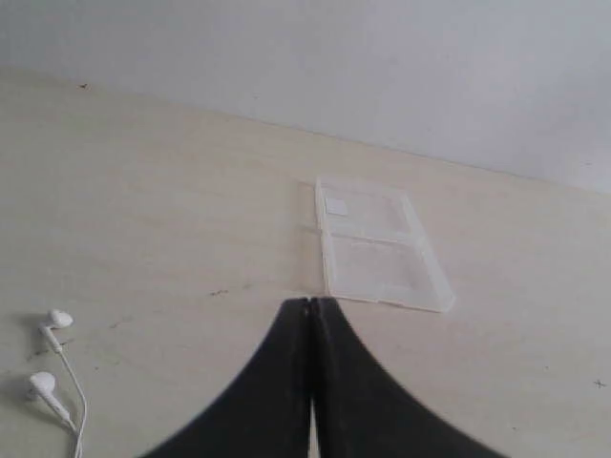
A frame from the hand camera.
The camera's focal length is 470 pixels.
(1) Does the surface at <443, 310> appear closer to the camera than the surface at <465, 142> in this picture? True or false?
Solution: true
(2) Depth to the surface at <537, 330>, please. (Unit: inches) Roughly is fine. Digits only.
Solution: 17
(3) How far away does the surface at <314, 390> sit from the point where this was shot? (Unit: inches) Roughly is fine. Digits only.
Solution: 4
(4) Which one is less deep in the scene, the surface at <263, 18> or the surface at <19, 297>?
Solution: surface at <19, 297>
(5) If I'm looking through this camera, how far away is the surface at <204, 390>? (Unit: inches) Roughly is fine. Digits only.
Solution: 12
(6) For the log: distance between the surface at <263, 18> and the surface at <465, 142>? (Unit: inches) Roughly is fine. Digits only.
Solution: 13
